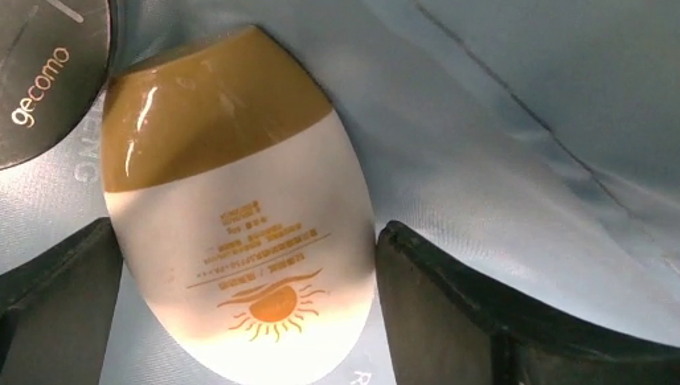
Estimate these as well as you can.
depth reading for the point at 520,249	0.16 metres
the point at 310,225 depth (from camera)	0.13 metres
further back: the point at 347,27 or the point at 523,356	the point at 347,27
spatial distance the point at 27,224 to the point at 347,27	0.09 metres
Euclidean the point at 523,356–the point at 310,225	0.06 metres
